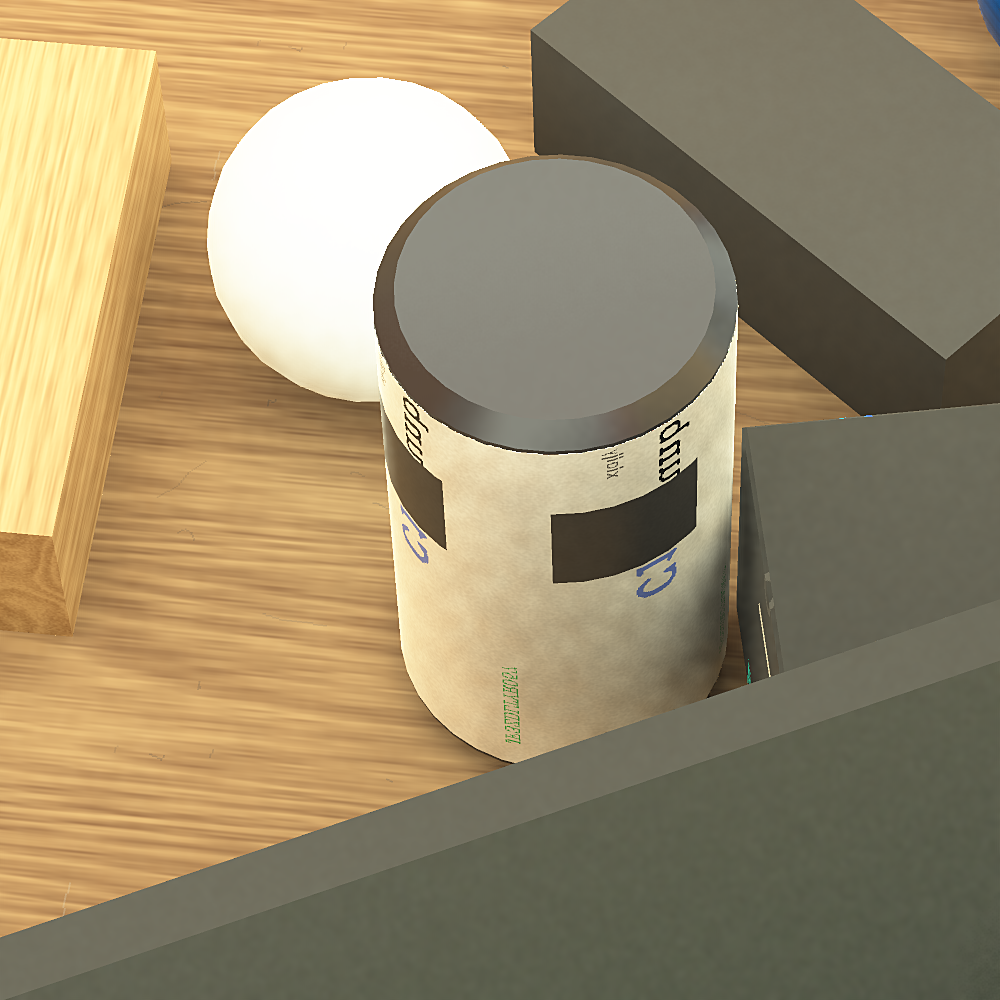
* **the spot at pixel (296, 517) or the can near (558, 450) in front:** the can near (558, 450)
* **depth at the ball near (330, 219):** 886 mm
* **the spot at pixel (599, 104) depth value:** 934 mm
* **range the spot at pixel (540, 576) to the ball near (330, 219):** 103 mm
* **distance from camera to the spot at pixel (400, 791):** 886 mm
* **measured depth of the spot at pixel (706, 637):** 869 mm
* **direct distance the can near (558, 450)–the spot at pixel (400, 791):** 123 mm
